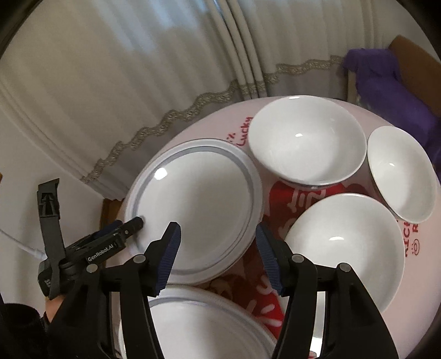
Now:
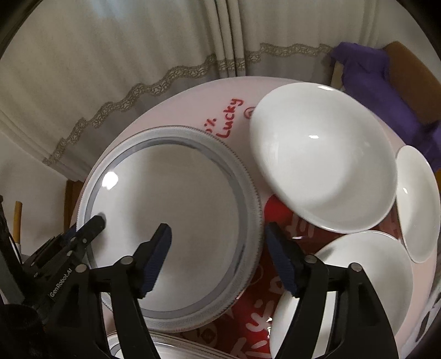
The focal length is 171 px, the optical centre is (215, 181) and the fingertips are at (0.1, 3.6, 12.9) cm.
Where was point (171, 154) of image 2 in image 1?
[202, 158]
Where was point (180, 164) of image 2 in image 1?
[209, 164]
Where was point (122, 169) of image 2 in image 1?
[163, 173]
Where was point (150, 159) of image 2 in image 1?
[185, 165]
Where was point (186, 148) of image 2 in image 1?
[213, 153]
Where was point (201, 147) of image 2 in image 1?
[224, 153]
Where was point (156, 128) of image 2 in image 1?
[191, 140]
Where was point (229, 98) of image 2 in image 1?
[244, 117]
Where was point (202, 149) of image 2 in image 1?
[225, 154]
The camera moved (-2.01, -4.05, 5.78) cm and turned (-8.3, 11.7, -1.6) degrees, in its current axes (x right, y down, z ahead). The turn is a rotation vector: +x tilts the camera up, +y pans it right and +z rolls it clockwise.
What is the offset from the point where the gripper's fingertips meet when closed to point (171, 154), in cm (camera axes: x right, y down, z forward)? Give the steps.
Same point in image 1: (202, 158)
Lens distortion: small
Without the rotation = (202, 158) rotated by (8.3, -11.7, 1.6) degrees = (166, 130)
Disparity in y = 130 - 154 = -24 px
Pixels from centre = 130 - 181 = -51 px
Depth = (focal length × move down - pixels from centre × move ahead) / disparity = (171 × (-4.05) - (-51) × 5.78) / (-24) = (-692.55 - (-294.78)) / (-24) = -397.77 / (-24) = 16.6 cm
Right of the camera ≈ -4.4 cm
Down from the camera ≈ -2.7 cm
Offset = (right, down, depth) - fingertips = (-4.4, -2.7, 16.6) - (0.1, 3.6, 12.9) = (-4.5, -6.3, 3.7) cm
Would the fingertips close on that exact spot? no
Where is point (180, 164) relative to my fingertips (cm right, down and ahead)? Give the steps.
Same point in image 1: (209, 164)
Lens distortion: small
Without the rotation = (209, 164) rotated by (8.3, -11.7, 1.6) degrees = (173, 137)
Disparity in y = 137 - 164 = -27 px
Pixels from centre = 137 - 181 = -44 px
Depth = (focal length × move down - pixels from centre × move ahead) / disparity = (171 × (-4.05) - (-44) × 5.78) / (-27) = (-692.55 - (-254.32)) / (-27) = -438.23 / (-27) = 16.2 cm
Right of the camera = (x - centre x) × depth / focal length = (180 - 215) × 16.2 / 171 = -3.3 cm
Down from the camera = (y - centre y) × depth / focal length = (164 - 181) × 16.2 / 171 = -1.6 cm
Offset = (right, down, depth) - fingertips = (-3.3, -1.6, 16.2) - (0.1, 3.6, 12.9) = (-3.4, -5.2, 3.3) cm
Would the fingertips close on that exact spot? no
